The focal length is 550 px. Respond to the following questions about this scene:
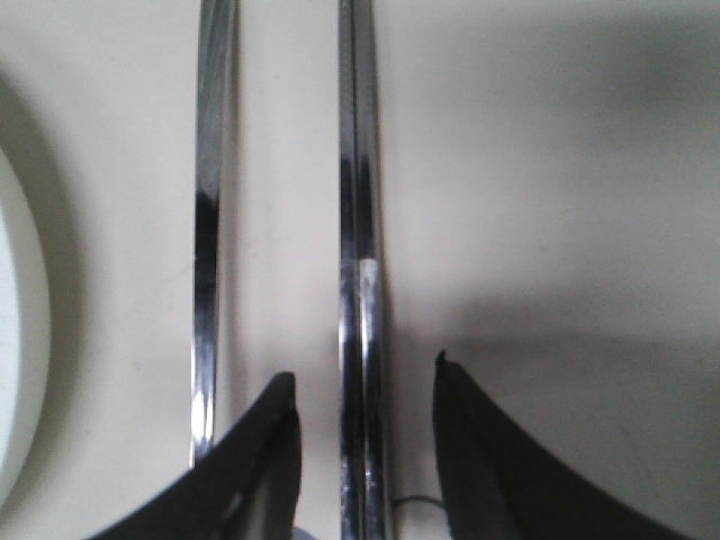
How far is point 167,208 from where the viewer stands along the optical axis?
0.491 feet

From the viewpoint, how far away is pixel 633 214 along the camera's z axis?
0.406 feet

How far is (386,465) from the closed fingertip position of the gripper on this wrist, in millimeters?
28

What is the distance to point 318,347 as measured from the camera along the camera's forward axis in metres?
0.14

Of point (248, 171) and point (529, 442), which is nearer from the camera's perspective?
point (529, 442)

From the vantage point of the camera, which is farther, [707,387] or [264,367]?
[264,367]

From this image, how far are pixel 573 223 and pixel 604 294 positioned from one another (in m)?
0.02

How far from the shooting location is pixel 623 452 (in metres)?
0.12

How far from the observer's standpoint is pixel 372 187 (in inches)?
5.31

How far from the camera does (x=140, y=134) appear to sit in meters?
0.15

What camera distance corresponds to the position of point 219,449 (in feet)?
0.27

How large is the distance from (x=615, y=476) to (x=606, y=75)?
0.09 meters

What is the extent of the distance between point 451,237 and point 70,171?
10.7cm

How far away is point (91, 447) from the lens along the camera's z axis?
0.510 ft

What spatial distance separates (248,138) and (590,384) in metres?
0.10

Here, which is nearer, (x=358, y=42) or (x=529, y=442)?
(x=529, y=442)

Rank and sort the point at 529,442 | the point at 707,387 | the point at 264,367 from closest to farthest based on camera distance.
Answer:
the point at 529,442
the point at 707,387
the point at 264,367

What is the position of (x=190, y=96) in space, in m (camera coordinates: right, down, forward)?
(-0.044, -0.043, 0.148)

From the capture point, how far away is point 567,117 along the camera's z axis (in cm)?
12.7

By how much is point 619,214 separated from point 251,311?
0.300 feet

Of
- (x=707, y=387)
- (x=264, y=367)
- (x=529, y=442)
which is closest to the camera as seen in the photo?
(x=529, y=442)

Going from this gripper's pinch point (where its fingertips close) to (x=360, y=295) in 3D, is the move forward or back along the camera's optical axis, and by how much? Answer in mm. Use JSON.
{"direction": "forward", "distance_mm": 20}

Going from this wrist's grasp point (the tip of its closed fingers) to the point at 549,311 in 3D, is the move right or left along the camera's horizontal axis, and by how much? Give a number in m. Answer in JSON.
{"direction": "right", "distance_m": 0.041}

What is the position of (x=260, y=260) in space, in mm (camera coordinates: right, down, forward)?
(-25, 1, 144)

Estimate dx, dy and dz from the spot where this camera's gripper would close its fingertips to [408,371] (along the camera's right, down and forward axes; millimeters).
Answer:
(10, -4, 19)

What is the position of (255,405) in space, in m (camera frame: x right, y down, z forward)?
(-0.017, 0.026, 0.097)

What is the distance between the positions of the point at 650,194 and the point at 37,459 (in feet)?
0.58
